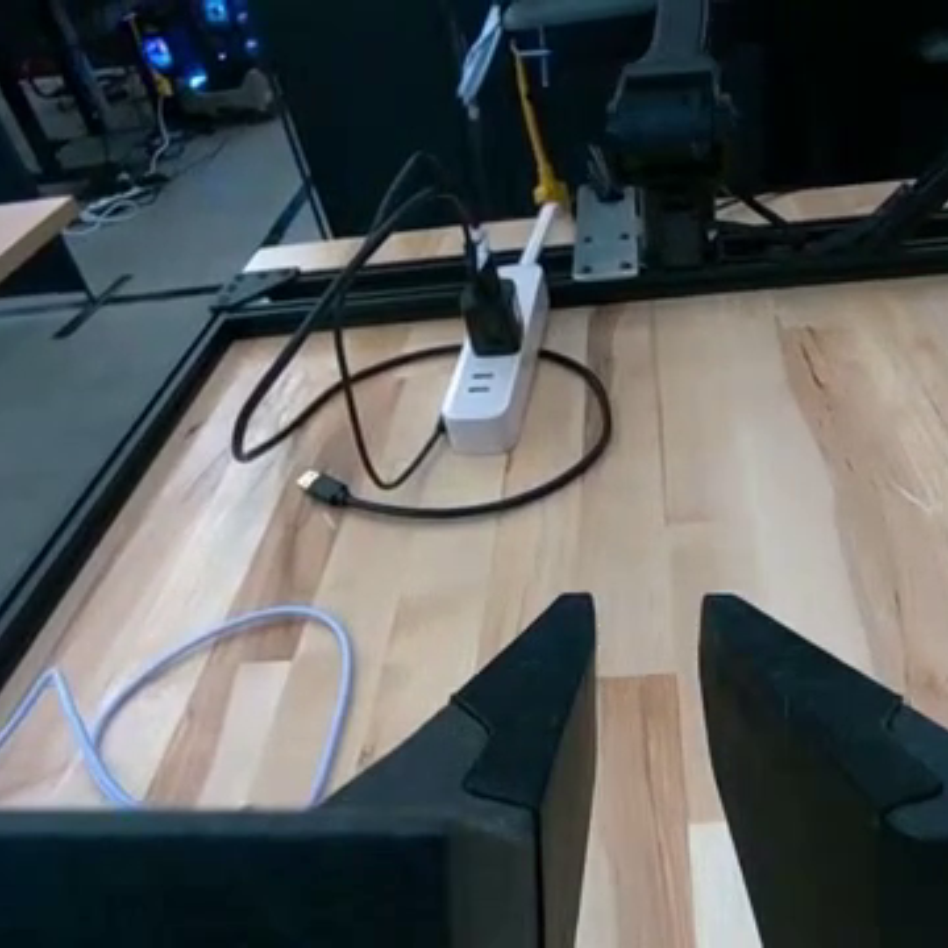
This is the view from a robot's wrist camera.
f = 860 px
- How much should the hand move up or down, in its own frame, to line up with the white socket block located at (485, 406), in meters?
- 0.078m down
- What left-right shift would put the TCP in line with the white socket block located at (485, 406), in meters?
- 0.063m to the left
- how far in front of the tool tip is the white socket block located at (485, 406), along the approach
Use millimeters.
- about 404mm
